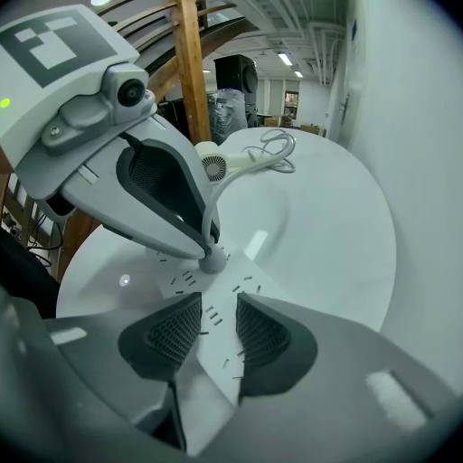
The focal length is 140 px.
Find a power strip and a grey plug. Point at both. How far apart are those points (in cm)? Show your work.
Power strip: at (213, 352), depth ≈ 8.4 cm
Grey plug: at (212, 261), depth ≈ 12.1 cm
Difference across the image ≈ 6.5 cm
Depth difference = 12.1 - 8.4 = 3.7 cm
Distance = sqrt(difference across the image^2 + depth difference^2) = sqrt(6.5^2 + 3.7^2) = 7.5 cm
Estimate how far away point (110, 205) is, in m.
0.076
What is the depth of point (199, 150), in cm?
26.1
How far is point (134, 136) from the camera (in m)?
0.091
